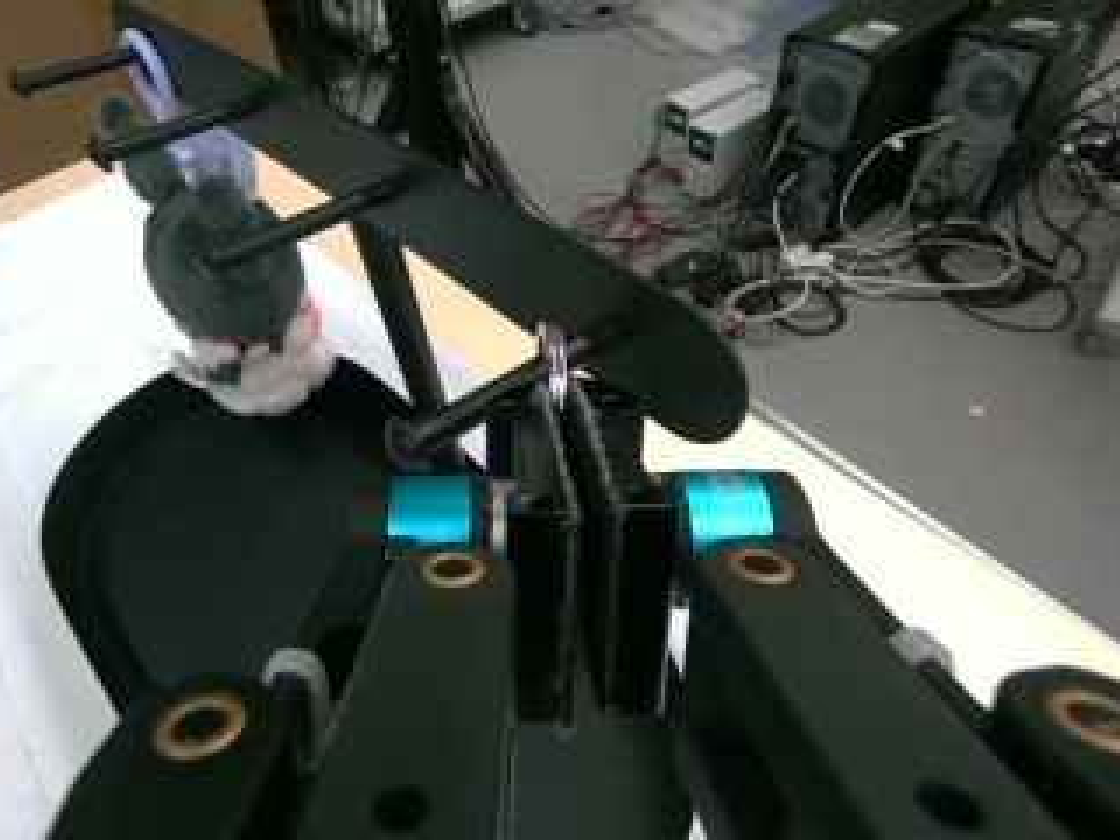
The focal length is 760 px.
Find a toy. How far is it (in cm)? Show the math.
Pixel: (246, 309)
Opposite edges: (181, 160), (272, 413)
Size in pixels = √((272 − 181)² + (413 − 160)²) = 269 px
True size ≈ 10.7 cm
Depth = focal length × true size / size in pixels = 760 × 10.7 / 269 = 30.2 cm
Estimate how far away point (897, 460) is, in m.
1.12
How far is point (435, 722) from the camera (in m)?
0.05
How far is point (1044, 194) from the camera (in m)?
1.49
